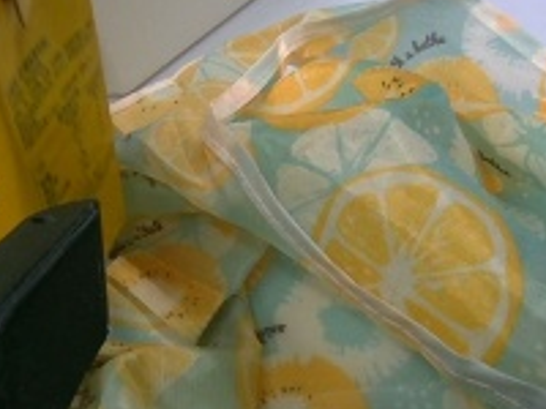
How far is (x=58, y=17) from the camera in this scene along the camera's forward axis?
11.6cm

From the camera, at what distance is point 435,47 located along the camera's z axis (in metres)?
0.191

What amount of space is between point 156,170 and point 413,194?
0.069m

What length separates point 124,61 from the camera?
0.285 m

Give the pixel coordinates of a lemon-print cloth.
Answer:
[408, 235]

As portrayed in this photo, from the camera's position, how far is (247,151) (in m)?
0.141

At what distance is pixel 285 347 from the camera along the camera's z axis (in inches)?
5.96

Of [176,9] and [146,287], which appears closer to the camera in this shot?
[146,287]

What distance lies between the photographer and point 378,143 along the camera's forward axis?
13.7 centimetres

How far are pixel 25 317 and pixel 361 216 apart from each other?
8.1cm

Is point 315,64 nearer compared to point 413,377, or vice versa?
point 413,377

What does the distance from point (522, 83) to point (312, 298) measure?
0.095m

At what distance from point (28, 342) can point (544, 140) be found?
0.126m

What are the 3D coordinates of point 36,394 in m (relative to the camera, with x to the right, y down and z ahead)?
(-0.029, 0.023, 0.072)

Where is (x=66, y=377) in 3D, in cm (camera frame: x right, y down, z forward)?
(-2.8, 2.3, 8.1)

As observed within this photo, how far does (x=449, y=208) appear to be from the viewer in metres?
0.129

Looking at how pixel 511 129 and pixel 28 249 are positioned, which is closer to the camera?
pixel 28 249

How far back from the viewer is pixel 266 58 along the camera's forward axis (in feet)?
0.576
